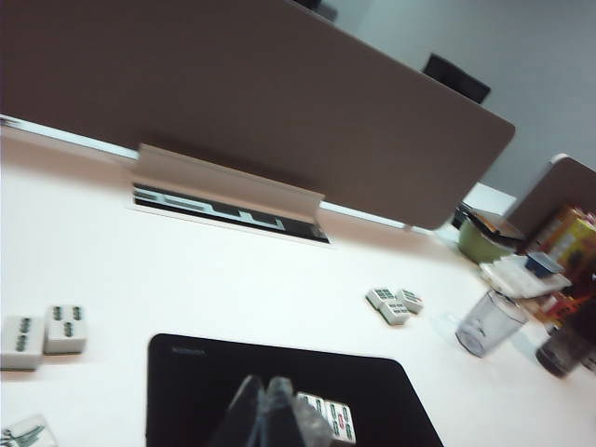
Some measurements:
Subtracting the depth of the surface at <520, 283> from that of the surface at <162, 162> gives -11.8 in.
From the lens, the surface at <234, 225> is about 28.6 in away.
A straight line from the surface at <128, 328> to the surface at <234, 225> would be 11.8 in long.
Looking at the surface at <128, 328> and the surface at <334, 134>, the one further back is the surface at <334, 134>.
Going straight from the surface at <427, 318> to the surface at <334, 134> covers 15.4 in.
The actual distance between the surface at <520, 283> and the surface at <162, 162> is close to 33.5 in.
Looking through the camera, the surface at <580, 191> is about 48.3 in away.
